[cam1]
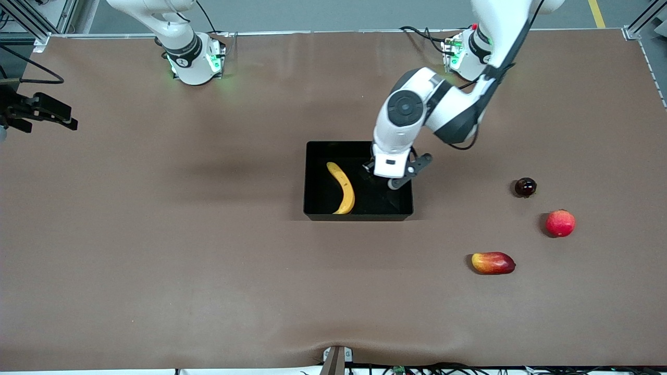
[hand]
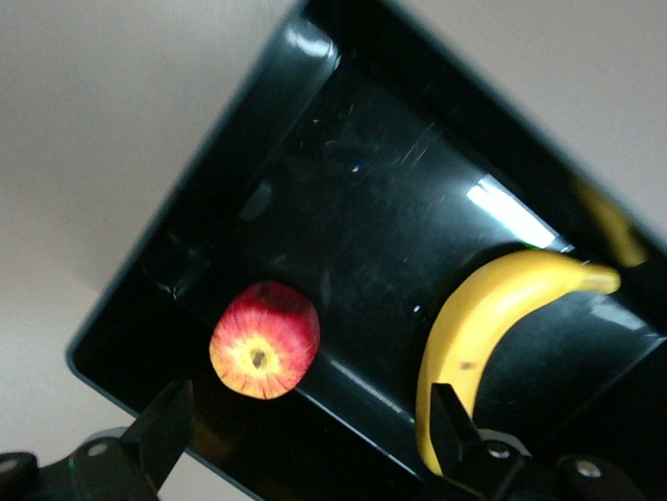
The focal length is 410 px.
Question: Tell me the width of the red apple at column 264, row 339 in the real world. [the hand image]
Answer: roughly 6.0 cm

